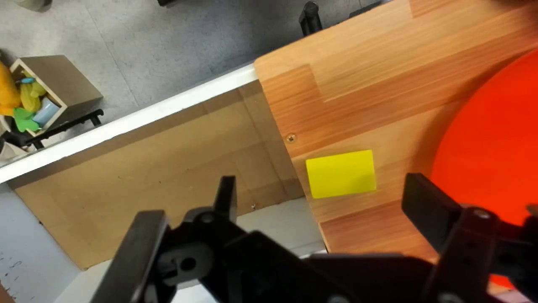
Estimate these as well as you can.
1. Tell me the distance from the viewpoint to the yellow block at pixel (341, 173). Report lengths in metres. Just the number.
0.225
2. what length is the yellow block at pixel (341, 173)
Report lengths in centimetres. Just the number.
4.8
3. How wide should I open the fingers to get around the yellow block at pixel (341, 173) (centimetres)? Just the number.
3.2
